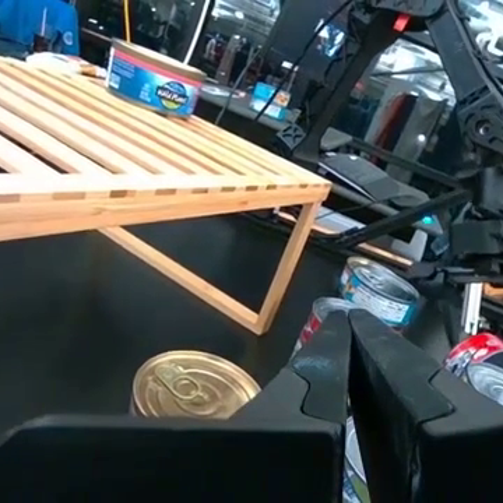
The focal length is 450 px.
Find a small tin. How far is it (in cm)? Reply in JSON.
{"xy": [155, 81], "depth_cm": 32.8}
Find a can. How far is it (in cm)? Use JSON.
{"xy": [189, 384], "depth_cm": 28.3}
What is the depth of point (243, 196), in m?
0.24
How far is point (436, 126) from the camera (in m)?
2.37
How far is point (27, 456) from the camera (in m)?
0.03
